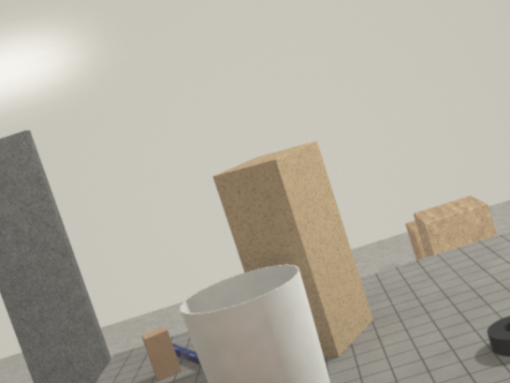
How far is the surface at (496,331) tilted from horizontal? 0 degrees.
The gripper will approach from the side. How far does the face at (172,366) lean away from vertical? 0 degrees.
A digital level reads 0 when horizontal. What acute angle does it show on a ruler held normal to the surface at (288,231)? 0 degrees.
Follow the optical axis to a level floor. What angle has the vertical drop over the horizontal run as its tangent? 6 degrees.
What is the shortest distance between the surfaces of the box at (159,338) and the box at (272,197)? 157 millimeters.
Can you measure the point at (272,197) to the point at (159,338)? 287 millimeters.
